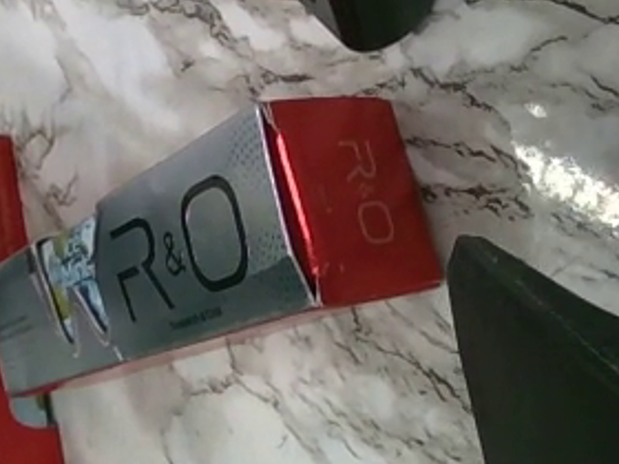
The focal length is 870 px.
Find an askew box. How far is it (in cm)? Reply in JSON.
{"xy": [286, 215], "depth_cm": 18.3}
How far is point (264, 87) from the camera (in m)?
0.25
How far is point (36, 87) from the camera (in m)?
0.37
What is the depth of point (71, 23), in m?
0.34
